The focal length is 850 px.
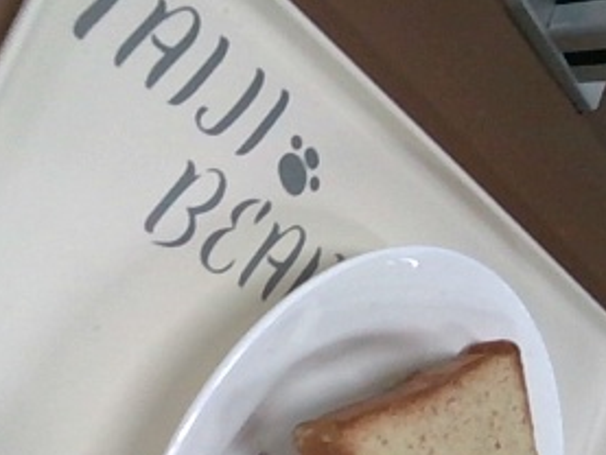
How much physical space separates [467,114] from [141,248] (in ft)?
0.548

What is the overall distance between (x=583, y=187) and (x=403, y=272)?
179mm

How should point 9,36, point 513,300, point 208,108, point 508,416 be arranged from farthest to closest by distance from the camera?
point 513,300 → point 508,416 → point 208,108 → point 9,36

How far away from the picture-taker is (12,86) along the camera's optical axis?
8.78 inches

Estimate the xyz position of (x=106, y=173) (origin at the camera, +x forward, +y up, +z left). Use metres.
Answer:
(0.243, 0.015, 0.055)

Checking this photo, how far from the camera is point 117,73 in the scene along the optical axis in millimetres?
243

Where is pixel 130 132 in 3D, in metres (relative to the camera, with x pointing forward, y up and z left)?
(0.247, 0.027, 0.049)

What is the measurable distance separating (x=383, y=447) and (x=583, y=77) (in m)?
0.224

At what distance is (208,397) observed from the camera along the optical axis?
233 millimetres

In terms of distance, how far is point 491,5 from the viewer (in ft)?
1.200

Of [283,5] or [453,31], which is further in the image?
[453,31]

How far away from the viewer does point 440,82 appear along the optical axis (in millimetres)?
346

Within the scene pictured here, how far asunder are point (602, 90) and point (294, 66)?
7.69 inches

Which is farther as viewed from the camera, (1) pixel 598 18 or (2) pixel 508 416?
(1) pixel 598 18

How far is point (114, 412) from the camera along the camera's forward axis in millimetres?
248

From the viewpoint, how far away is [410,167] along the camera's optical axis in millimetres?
332

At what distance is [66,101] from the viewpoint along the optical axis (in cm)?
23.3

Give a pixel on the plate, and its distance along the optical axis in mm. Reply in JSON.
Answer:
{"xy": [259, 379], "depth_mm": 262}
